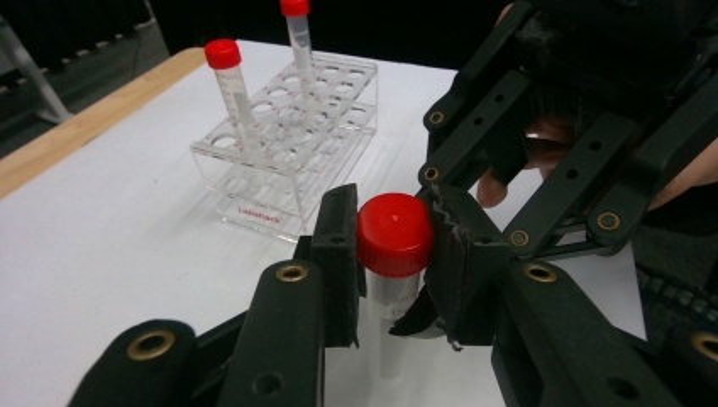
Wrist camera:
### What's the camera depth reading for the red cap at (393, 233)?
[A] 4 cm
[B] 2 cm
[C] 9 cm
C

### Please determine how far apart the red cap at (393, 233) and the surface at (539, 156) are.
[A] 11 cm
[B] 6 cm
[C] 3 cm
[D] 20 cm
A

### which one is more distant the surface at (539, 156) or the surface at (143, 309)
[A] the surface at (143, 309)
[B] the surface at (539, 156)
A

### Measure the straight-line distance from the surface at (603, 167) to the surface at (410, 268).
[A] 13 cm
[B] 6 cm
B

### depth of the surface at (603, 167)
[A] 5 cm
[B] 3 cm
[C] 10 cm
C

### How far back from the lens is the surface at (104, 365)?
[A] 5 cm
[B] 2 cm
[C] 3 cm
A

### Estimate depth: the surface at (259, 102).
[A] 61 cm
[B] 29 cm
B

